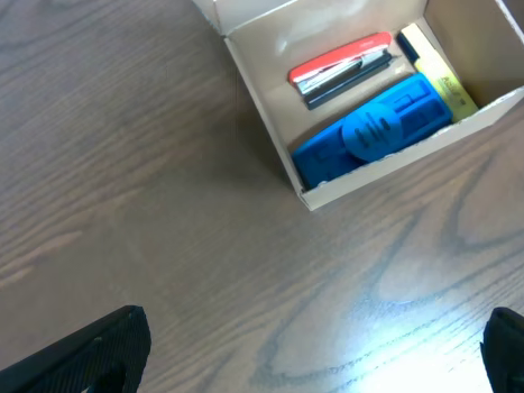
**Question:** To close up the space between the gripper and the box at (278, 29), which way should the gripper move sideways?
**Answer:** left

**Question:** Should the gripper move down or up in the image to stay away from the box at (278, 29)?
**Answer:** down

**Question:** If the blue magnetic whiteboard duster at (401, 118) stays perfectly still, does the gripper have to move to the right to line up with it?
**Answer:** yes

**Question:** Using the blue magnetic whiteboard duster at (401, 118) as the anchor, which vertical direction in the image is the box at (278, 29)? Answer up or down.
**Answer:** up

